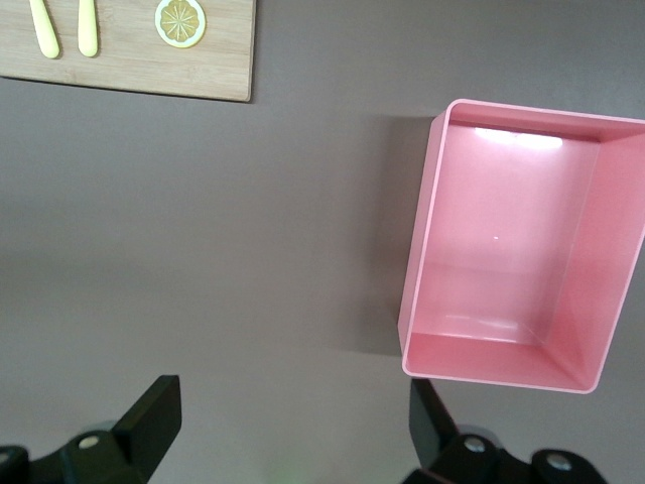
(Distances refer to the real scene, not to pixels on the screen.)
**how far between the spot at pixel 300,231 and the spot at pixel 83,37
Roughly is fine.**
The distance is about 35 cm.

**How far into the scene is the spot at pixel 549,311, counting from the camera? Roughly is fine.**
Its depth is about 55 cm.

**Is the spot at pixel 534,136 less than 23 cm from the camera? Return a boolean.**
False

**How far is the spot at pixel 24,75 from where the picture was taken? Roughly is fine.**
About 48 cm.

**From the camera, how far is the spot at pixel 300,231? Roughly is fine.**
That's 53 cm.

